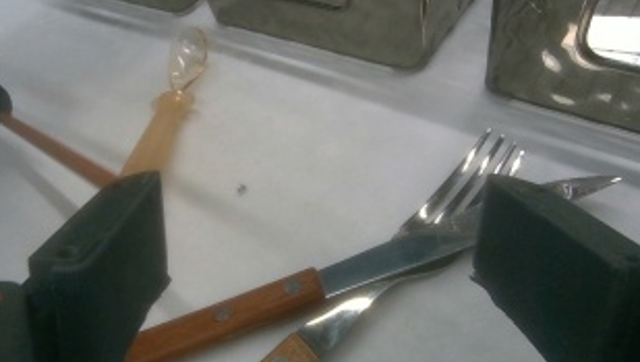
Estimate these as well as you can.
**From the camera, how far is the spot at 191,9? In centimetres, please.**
Looking through the camera, the spot at 191,9 is about 31cm away.

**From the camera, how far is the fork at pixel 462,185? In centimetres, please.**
Looking through the camera, the fork at pixel 462,185 is about 19cm away.

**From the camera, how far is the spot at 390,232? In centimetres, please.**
Looking through the camera, the spot at 390,232 is about 18cm away.

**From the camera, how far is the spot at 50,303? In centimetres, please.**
Looking through the camera, the spot at 50,303 is about 6cm away.

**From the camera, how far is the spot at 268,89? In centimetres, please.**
Looking through the camera, the spot at 268,89 is about 25cm away.

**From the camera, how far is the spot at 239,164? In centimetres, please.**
Looking through the camera, the spot at 239,164 is about 22cm away.

